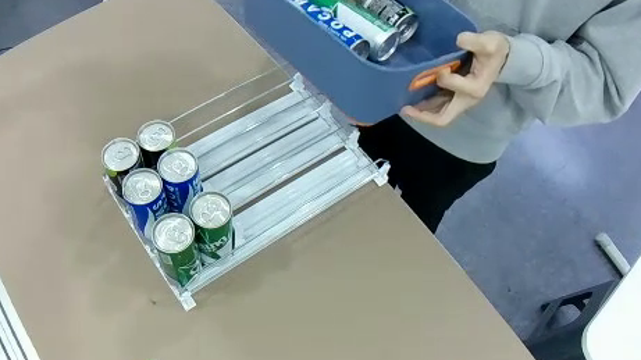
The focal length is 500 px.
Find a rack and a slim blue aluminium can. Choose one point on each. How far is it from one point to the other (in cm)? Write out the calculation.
Rack: pixel (284, 161), depth ≈ 79.0 cm
Slim blue aluminium can: pixel (142, 186), depth ≈ 59.8 cm
Difference in the image plane ≈ 18.3 cm
Depth difference = 79.0 - 59.8 = 19.2 cm
Total distance = √(difference in the image plane² + depth difference²) = √(18.3² + 19.2²) = 26.5 cm
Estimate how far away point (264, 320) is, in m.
0.689
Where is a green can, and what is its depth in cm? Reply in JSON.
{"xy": [383, 38], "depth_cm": 56.4}
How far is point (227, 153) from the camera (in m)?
0.787
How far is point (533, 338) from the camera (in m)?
1.556
